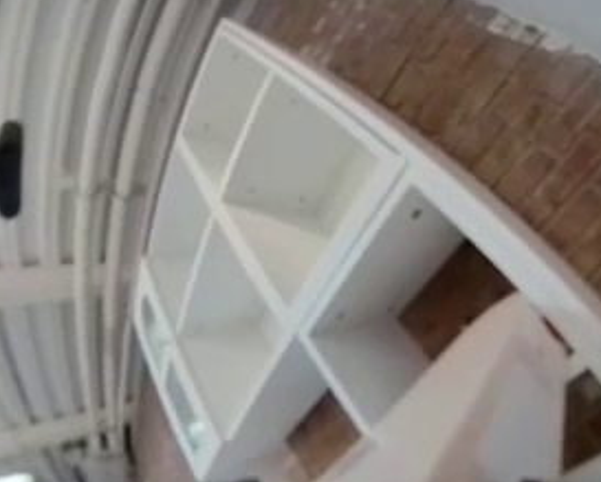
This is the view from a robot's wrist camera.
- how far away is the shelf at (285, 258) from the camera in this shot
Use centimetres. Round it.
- around 55 centimetres
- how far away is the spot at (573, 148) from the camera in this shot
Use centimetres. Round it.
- around 42 centimetres
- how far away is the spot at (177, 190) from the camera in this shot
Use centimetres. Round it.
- around 90 centimetres
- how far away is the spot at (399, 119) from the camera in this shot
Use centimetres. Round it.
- around 67 centimetres
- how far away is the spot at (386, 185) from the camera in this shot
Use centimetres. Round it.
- around 34 centimetres
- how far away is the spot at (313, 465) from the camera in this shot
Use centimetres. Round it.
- around 83 centimetres
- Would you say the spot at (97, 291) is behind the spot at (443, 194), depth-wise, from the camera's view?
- yes
